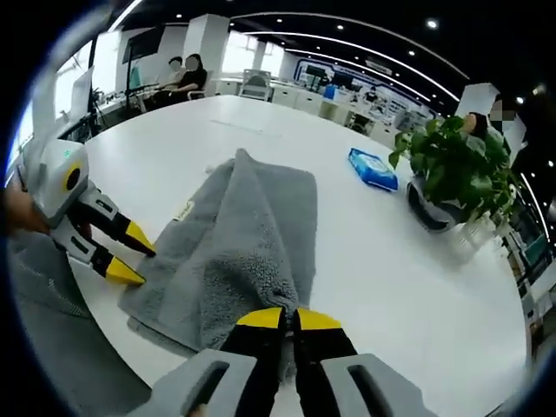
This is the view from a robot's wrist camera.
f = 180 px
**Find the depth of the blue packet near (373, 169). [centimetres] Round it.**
Looking through the camera, the blue packet near (373, 169) is about 42 centimetres away.

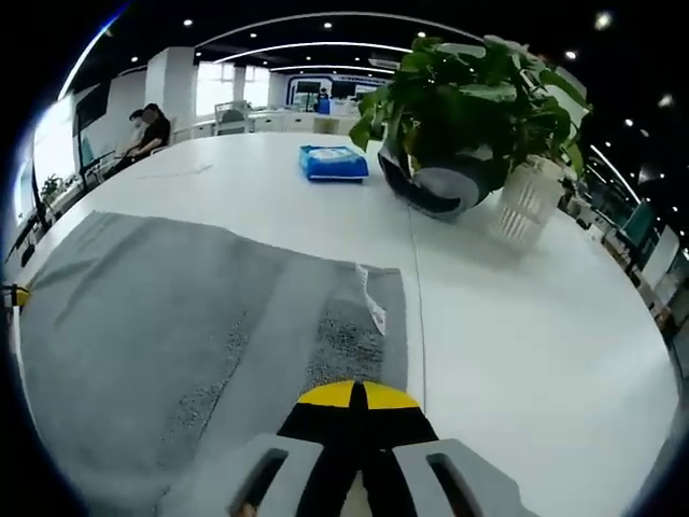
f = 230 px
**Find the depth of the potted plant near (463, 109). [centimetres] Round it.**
Looking through the camera, the potted plant near (463, 109) is about 17 centimetres away.

